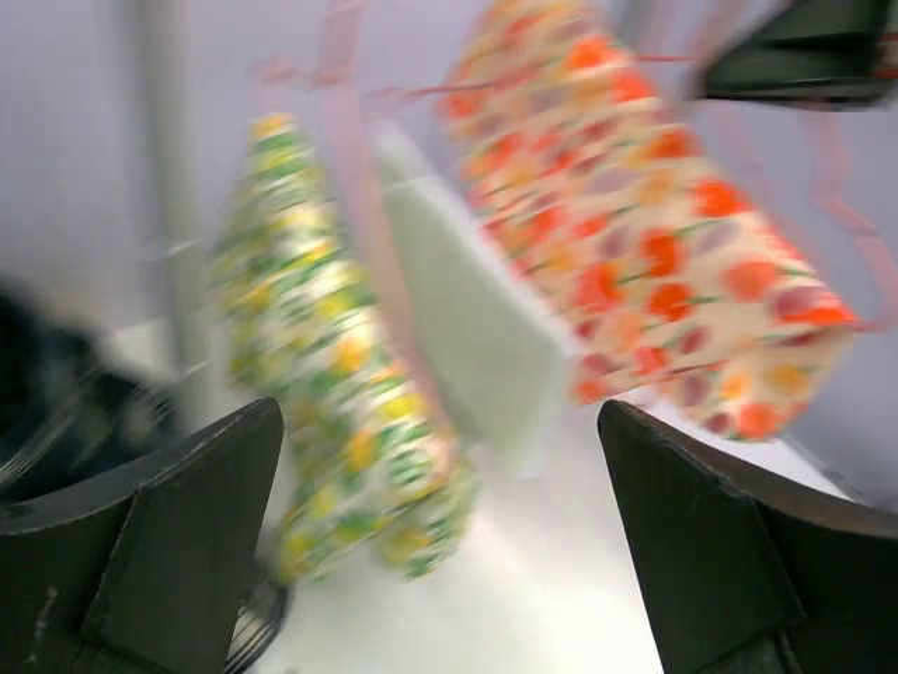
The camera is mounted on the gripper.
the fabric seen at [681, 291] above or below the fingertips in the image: above
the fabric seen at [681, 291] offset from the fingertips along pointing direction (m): 0.177
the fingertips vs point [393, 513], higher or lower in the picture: higher
